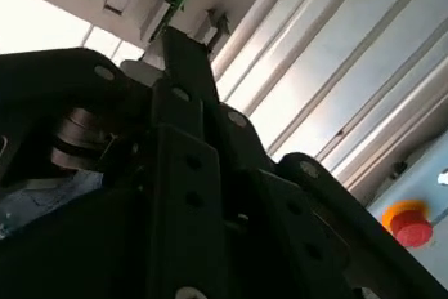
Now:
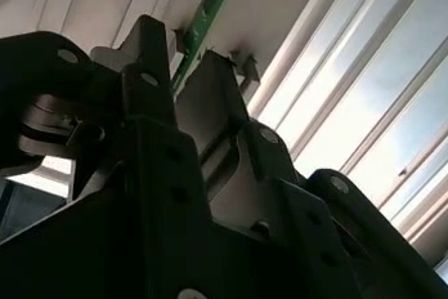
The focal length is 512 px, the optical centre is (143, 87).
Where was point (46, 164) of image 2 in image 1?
hidden
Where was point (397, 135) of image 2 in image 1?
[335, 101]
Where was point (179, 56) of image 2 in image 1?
[166, 5]
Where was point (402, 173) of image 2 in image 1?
[339, 133]
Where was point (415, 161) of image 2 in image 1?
[349, 124]
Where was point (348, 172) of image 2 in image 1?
[295, 127]
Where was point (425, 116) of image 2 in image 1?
[358, 86]
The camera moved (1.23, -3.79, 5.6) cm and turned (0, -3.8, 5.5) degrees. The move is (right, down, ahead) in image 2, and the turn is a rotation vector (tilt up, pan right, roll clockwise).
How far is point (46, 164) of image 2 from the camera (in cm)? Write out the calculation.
Match in image 1: hidden, so can't triangulate
Depth ≈ 35.8 cm
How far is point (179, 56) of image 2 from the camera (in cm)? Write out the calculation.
Match in image 1: (166, 5)
Lens distortion: small
Corrected for the turn = (166, 5) rotated by (0, 3.8, -5.5) degrees = (192, 1)
Shift in y = 1 - 56 = -55 px
Pixels from centre = 1 - 87 = -86 px
Depth = (focal length × move down - pixels from centre × move ahead) / shift = (512 × (-3.79) - (-86) × 5.6) / (-55) = (-1940.48 - (-481.6)) / (-55) = -1458.88 / (-55) = 26.5 cm
